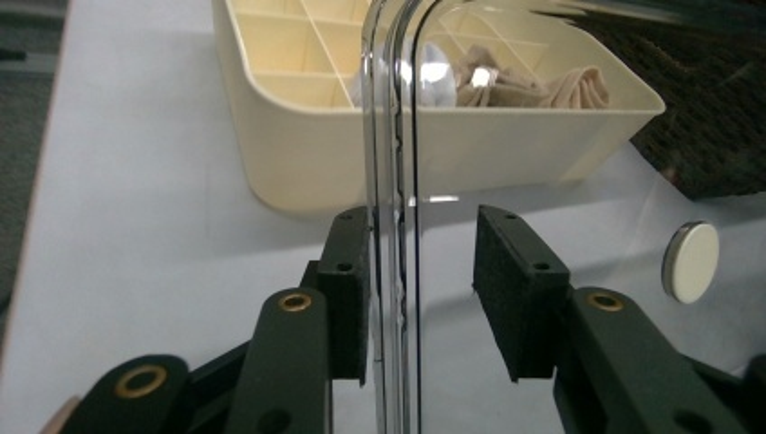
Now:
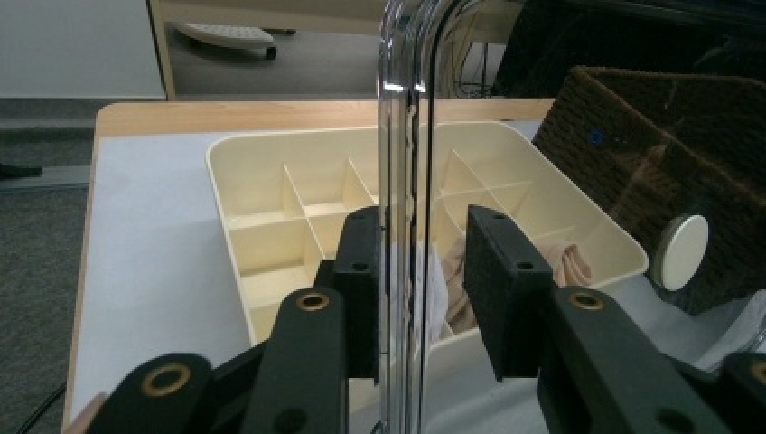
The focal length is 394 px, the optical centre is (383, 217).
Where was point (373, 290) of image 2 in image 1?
on the gripper
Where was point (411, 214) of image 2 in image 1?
moved
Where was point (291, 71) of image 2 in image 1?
out of view
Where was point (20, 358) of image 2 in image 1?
[5, 235]
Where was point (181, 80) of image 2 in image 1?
out of view
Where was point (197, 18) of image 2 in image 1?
out of view
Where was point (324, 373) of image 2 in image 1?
on the gripper
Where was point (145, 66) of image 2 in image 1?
out of view
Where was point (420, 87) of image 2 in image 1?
moved
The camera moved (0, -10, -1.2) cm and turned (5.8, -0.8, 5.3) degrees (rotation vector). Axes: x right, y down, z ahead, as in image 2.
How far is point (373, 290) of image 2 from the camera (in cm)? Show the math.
Same point in image 1: it moves with the camera, so can't triangulate
Estimated depth ≈ 7.4 cm
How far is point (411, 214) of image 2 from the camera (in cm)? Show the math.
Same point in image 1: it moved, so can't triangulate
Estimated depth ≈ 8.1 cm
